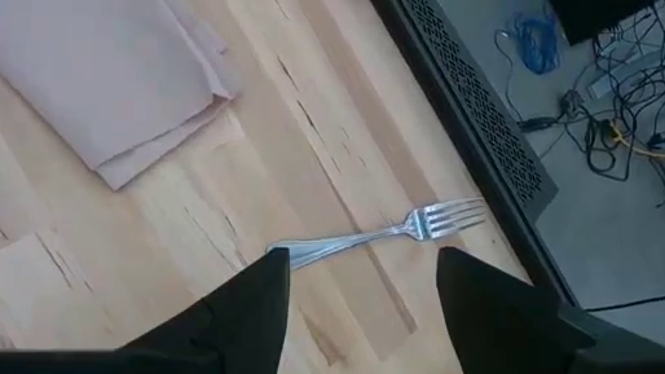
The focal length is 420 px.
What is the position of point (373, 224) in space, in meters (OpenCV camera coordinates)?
(0.032, 0.030, 0.334)

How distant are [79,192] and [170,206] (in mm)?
51

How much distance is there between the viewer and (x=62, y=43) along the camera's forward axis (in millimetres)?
256

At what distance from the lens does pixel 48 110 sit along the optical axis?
24.3 centimetres

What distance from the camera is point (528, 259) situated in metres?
0.398

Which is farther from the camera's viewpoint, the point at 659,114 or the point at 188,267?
the point at 659,114

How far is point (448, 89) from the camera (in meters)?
0.391

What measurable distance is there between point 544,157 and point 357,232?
1.712 meters

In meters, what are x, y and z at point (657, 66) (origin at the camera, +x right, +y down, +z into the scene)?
(1.679, -0.622, 2.184)

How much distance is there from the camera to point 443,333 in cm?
33.9

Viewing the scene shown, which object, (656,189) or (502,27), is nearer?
(502,27)

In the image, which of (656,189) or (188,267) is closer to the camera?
(188,267)

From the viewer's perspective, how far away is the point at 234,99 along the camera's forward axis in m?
0.304

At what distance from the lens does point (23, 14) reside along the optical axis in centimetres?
25.0

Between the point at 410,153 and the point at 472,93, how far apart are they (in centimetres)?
46.0

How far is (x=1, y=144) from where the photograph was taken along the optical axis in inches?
9.00

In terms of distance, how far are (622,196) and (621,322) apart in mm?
605

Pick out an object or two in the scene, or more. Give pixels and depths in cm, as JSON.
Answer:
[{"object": "fork", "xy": [415, 224], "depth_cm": 35.2}]
